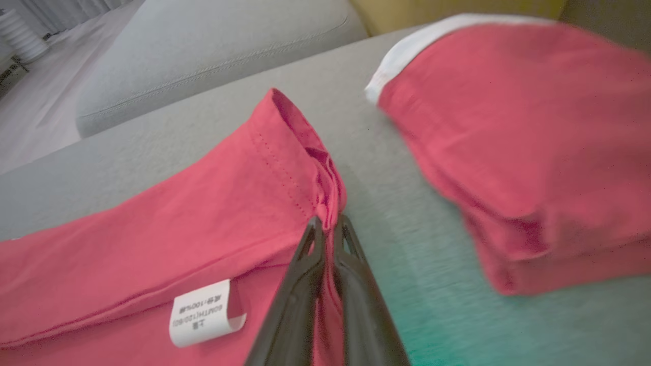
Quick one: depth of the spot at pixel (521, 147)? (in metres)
It's 0.11 metres away.
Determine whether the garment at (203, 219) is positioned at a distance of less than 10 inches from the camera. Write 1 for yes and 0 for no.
1
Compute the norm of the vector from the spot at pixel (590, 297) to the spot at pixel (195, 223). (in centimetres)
Around 20 centimetres.
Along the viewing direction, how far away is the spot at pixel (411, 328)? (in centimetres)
The spot at pixel (411, 328) sits about 11 centimetres away.
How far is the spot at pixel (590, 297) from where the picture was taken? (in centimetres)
10 centimetres from the camera.
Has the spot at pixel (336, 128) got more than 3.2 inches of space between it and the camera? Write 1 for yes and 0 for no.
1
